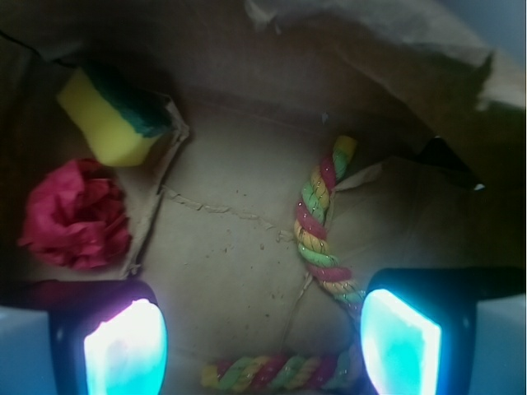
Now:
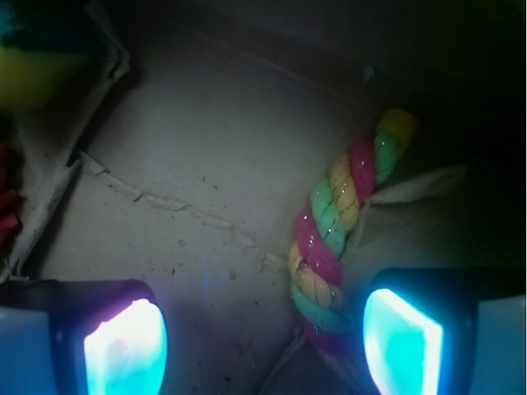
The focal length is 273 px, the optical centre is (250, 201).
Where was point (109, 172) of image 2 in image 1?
[180, 195]
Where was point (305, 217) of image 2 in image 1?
[300, 204]
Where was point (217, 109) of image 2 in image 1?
[239, 150]
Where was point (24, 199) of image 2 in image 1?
[128, 218]
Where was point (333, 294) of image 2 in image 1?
[321, 244]
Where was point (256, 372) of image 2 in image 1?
[285, 306]
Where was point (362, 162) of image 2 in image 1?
[326, 169]
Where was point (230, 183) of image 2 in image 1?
[253, 192]
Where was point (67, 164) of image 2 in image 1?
[157, 193]
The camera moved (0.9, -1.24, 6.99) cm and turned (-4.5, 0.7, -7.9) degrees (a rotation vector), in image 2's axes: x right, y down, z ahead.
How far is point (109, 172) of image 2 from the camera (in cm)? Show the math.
Match in image 1: (180, 195)
Lens distortion: small
Without the rotation = (180, 195) rotated by (4.5, -0.7, 7.9) degrees = (179, 164)
Parallax in x = 179 - 109 = 70 px
Pixels from centre = 179 - 250 = -71 px
Depth = (focal length · move right - pixels from centre · move ahead) / parallax = (273 · 0.9 - (-71) · 6.99) / 70 = (245.7 - (-496.29)) / 70 = 741.99 / 70 = 10.6 cm
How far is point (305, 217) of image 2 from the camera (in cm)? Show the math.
Match in image 1: (300, 204)
Lens distortion: small
Without the rotation = (300, 204) rotated by (4.5, -0.7, 7.9) degrees = (297, 189)
Parallax in y = 189 - 217 = -28 px
Pixels from centre = 189 - 201 = -12 px
Depth = (focal length · move down - pixels from centre · move ahead) / parallax = (273 · (-1.24) - (-12) · 6.99) / (-28) = (-338.52 - (-83.88)) / (-28) = -254.64 / (-28) = 9.1 cm
